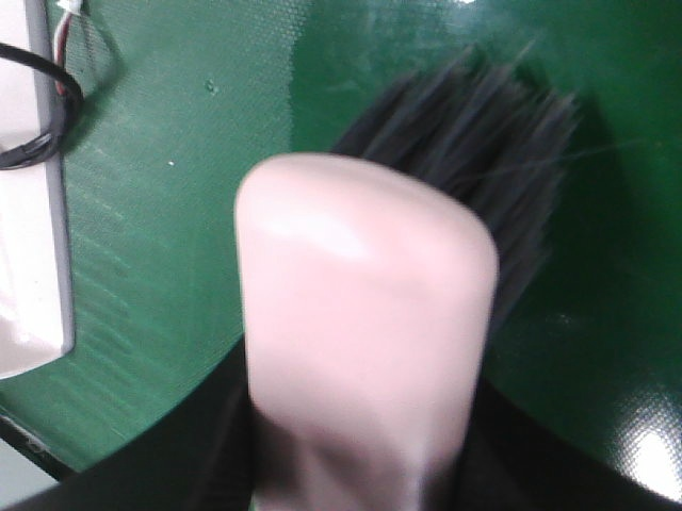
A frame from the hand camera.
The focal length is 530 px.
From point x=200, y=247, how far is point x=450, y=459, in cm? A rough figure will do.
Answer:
10
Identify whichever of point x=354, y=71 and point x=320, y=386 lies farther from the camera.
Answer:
point x=354, y=71
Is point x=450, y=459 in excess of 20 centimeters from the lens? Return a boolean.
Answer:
False
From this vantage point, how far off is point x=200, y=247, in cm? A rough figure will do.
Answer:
16
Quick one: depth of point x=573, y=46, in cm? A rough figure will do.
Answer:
10
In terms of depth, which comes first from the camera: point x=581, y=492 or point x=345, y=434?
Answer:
point x=581, y=492
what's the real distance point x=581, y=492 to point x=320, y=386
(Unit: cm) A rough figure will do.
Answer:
4
